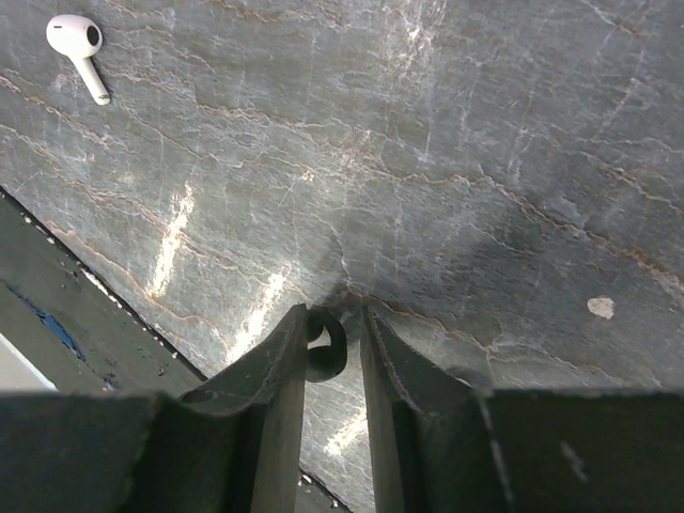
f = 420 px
If I'm looking through this camera, how far away is the point at (213,99)? Use a full sentence. -> The scene depth at the point at (213,99) is 0.149 m.
What's the length of the vector from the point at (244,374) to the point at (377,21)? Use a full sentence. -> The real-world distance between the point at (244,374) and the point at (377,21) is approximately 0.100 m.
How far does the point at (270,492) lie from the point of view of this shot? Use a full sentence. -> The picture puts the point at (270,492) at a depth of 0.070 m.
Which is more close to camera, the point at (244,374) or the point at (113,115)? Use a full sentence. -> Checking the point at (244,374) against the point at (113,115), the one with less depth is the point at (244,374).
